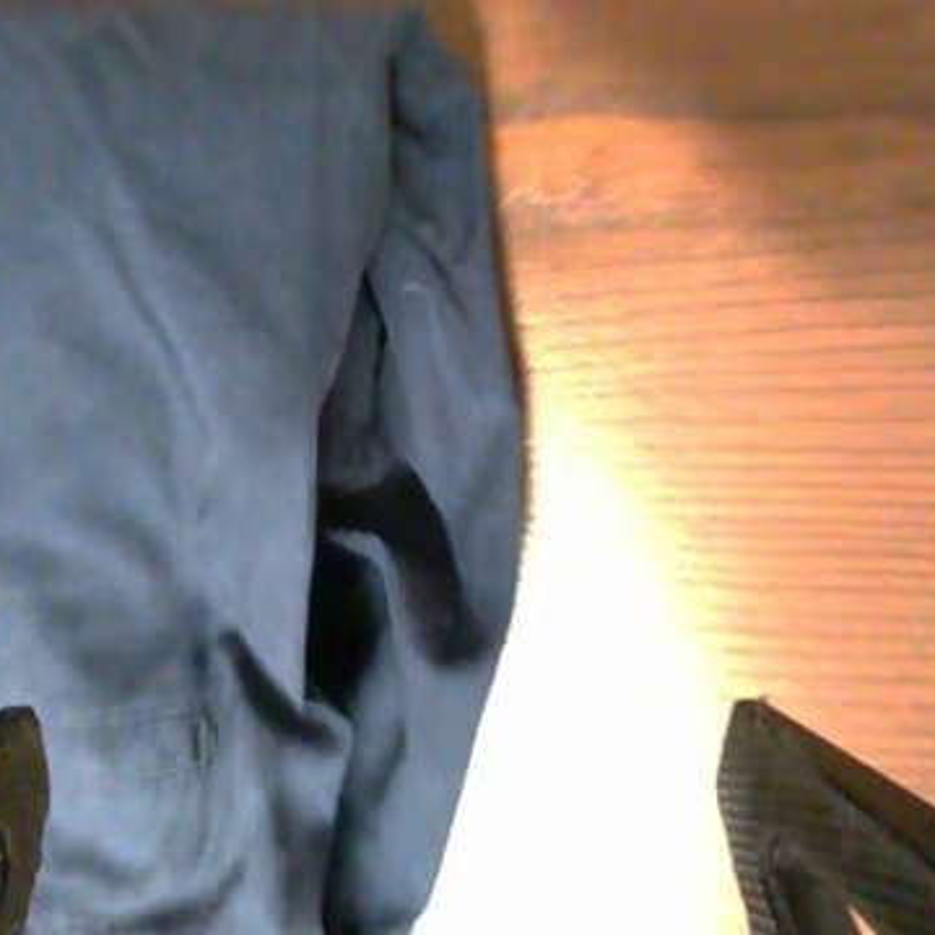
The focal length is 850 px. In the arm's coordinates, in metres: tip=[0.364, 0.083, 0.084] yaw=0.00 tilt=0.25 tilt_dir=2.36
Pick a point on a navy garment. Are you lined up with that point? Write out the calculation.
Navy garment: pixel (40, 429)
Going straight down, the gripper lands at: (455, 515)
Gap right in the image ≈ -0.096 m
Gap up in the image ≈ 0.016 m
Image right, in the arm's axes = (cos(yaw), sin(yaw)) = (cos(0.00), sin(0.00)) = (1.000, 0.000)
Image up, in the arm's axes = (-sin(yaw), cos(yaw)) = (0.000, 1.000)
Move = gap right · image right + gap up · image up = -0.096 · (1.000, 0.000) + 0.016 · (0.000, 1.000) = (-0.096, 0.016) m
New position = tip + move = (0.364, 0.083) + (-0.096, 0.016) = (0.268, 0.099) m
Length of the move = √((-0.096)² + 0.016²) = 0.097 m
Lined up (within 0.02 m)? 0.097 ≥ 0.02, so no
